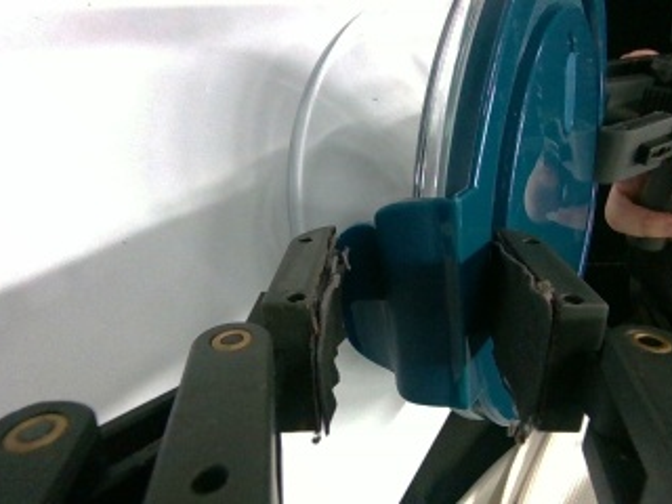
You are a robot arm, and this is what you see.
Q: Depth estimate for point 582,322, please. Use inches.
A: It's 2.6 in away.
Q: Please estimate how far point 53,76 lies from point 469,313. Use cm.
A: About 12.5 cm apart.
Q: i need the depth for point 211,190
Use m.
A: About 0.153 m.
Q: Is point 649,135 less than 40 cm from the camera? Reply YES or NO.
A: YES.
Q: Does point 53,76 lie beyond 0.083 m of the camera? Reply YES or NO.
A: YES.
